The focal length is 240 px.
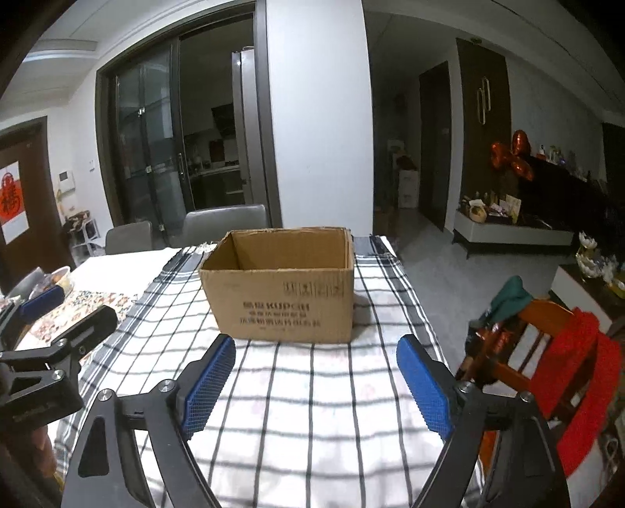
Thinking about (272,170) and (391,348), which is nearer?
(391,348)

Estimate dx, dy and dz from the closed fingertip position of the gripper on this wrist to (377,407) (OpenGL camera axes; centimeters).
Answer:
(8.3, -15.2, -15.3)

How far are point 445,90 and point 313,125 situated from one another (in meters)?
2.01

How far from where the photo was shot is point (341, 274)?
31.4 cm

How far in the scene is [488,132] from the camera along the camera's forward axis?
1666 mm

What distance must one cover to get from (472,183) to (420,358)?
2.63 metres

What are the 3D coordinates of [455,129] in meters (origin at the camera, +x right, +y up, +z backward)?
(1.476, 1.475, -1.920)

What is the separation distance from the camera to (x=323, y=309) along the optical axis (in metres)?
0.35

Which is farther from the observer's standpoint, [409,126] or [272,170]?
[409,126]

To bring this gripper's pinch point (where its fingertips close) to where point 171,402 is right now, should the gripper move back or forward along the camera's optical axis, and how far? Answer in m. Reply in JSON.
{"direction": "back", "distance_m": 0.063}

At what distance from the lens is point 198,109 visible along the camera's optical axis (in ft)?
9.23

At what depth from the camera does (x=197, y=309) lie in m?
0.49

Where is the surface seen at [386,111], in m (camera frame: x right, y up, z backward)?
(1.069, 2.399, -2.984)

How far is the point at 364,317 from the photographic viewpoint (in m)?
0.45

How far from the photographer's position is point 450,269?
1.91 meters

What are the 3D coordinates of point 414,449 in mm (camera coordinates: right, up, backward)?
(122, -224, -219)

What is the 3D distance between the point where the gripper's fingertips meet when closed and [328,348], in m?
0.28

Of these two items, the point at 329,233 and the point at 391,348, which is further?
the point at 329,233

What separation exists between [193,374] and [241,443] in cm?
24.8

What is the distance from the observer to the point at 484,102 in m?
1.47

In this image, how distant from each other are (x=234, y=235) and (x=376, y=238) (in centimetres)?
46.6

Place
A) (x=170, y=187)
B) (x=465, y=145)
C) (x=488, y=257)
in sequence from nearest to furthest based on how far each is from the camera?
(x=170, y=187) < (x=465, y=145) < (x=488, y=257)

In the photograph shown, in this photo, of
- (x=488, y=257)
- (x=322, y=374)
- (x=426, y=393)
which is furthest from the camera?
(x=488, y=257)

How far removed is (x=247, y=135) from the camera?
1441mm

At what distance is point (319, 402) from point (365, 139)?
1.39 m

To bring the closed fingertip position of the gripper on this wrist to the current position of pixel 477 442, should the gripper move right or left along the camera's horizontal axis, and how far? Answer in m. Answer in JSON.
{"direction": "right", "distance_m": 0.049}

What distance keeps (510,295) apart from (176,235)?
211.3cm
